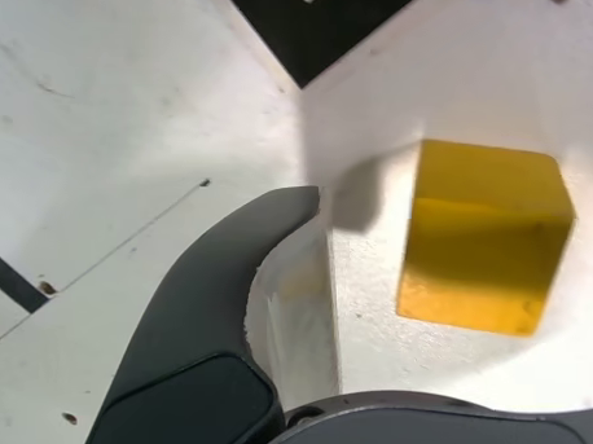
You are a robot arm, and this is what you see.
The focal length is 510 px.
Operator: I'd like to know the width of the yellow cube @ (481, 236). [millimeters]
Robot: Approximately 39 mm.
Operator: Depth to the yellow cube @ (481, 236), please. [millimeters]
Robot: Its depth is about 128 mm.
